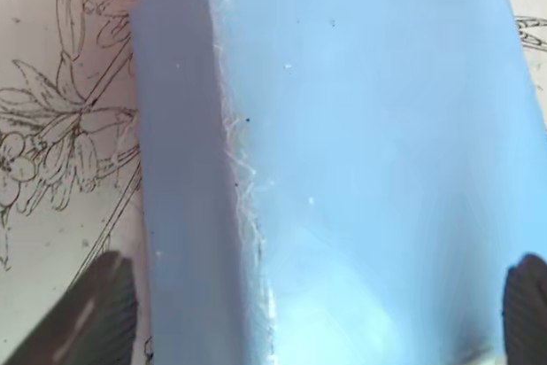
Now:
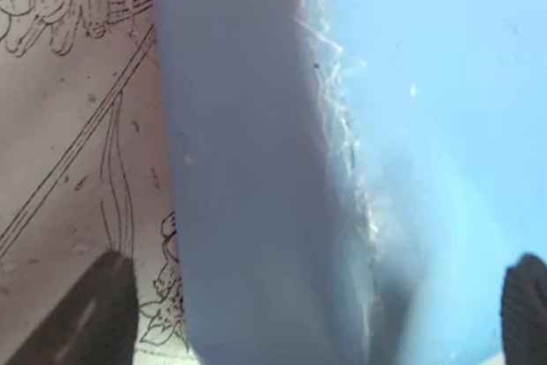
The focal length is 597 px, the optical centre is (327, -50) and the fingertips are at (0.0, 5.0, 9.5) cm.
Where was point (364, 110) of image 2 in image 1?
[272, 217]
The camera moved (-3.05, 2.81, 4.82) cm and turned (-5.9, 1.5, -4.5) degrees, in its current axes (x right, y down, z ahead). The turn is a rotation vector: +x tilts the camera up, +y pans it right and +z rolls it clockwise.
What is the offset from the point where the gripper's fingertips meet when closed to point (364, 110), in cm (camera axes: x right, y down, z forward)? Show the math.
Same point in image 1: (272, 217)
Lens distortion: small
Without the rotation = (272, 217) rotated by (5.9, -1.5, 4.5) degrees = (241, 142)
Shift in x = 241 - 364 = -123 px
Pixels from centre = 241 - 327 = -86 px
Depth = (focal length × move right - pixels from centre × move ahead) / shift = (597 × (-3.05) - (-86) × 4.82) / (-123) = (-1820.85 - (-414.52)) / (-123) = -1406.33 / (-123) = 11.4 cm
Right of the camera ≈ 0.7 cm
Down from the camera ≈ 2.9 cm
From the fingertips = (right, down, depth) - fingertips = (0.7, 2.9, 11.4) - (0.0, 5.0, 9.5) = (0.7, -2.1, 1.9) cm
Would the fingertips close on that exact spot? no
